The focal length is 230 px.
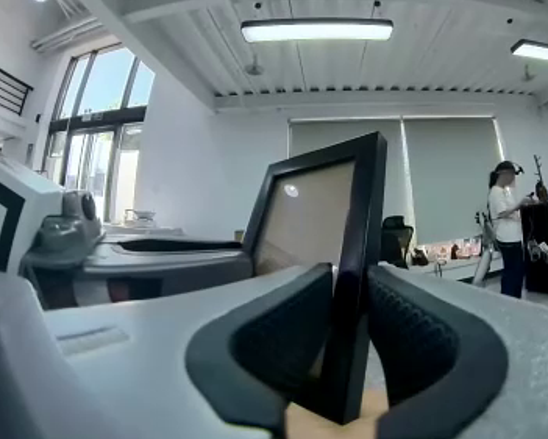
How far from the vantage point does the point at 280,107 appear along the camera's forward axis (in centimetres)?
293.0

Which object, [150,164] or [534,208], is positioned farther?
[150,164]

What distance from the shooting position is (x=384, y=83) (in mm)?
2396

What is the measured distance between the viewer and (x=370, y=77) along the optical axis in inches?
90.08

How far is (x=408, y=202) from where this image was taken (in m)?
2.81

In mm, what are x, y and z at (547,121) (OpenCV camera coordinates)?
(4224, -1267, 1856)

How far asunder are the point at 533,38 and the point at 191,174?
4.52m

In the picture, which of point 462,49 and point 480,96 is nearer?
point 462,49

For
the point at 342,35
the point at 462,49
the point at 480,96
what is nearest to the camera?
the point at 342,35

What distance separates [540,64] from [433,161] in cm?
203.0

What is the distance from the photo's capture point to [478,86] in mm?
2038

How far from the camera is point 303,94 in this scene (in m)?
2.82

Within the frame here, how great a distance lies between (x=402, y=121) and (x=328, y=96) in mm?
1139

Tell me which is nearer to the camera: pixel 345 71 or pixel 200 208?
pixel 345 71

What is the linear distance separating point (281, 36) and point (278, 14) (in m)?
0.37

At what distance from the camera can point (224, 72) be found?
8.153ft

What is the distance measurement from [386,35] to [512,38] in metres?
1.57

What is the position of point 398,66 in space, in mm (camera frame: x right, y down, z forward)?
(1331, -1683, 1980)

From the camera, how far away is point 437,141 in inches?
103.97

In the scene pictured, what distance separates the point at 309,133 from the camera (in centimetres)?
305.2

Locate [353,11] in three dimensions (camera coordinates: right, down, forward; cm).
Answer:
(53.8, -163.8, 132.6)

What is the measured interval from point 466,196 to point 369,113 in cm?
186.8

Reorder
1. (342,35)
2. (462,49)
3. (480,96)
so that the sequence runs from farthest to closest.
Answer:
(480,96)
(462,49)
(342,35)
